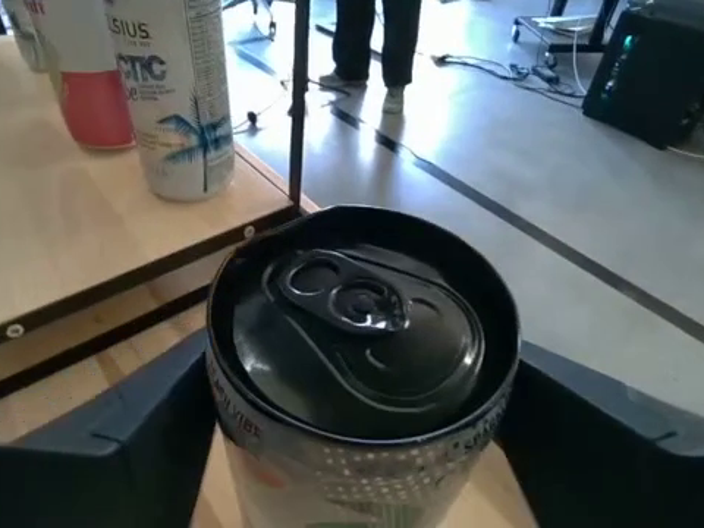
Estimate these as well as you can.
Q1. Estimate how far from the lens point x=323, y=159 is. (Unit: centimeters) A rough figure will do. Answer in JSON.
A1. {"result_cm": 201}

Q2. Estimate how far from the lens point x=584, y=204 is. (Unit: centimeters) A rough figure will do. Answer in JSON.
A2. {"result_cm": 193}

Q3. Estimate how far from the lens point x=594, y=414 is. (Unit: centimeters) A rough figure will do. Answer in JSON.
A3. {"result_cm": 7}

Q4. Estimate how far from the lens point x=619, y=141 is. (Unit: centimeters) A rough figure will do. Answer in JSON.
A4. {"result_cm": 236}

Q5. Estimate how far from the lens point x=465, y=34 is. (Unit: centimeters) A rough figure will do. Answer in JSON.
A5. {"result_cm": 337}

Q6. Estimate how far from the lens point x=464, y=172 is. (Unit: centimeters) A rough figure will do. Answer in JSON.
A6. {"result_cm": 203}

